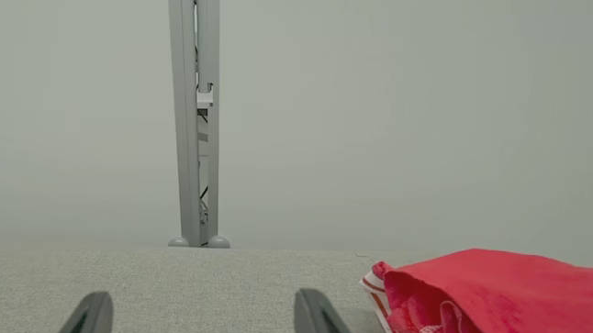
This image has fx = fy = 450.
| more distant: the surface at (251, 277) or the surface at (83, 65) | surface at (83, 65) |
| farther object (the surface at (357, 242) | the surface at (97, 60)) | surface at (357, 242) |
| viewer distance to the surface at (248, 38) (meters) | 0.722 |
